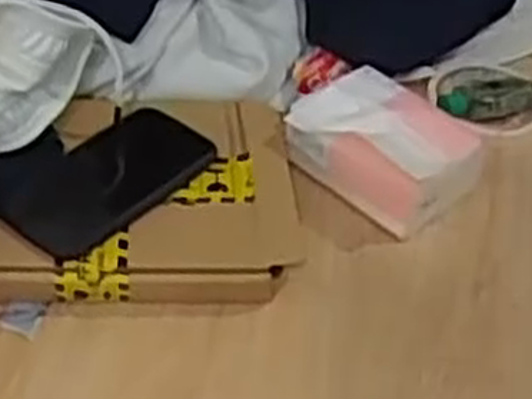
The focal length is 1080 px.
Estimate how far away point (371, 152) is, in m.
0.78
